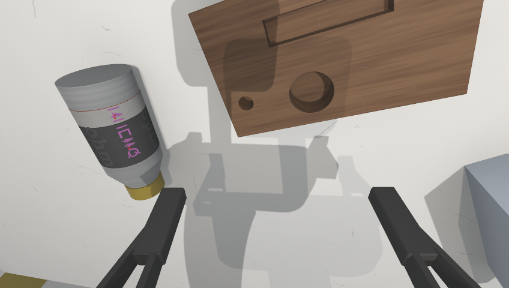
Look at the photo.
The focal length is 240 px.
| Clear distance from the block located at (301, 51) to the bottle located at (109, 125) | 5 centimeters |
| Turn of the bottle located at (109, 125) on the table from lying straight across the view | 86 degrees |
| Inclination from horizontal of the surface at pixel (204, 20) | 0 degrees |
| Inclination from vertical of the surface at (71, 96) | 85 degrees |
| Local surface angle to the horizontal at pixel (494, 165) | 90 degrees |
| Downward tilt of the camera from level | 54 degrees |
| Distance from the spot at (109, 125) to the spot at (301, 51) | 12 centimeters |
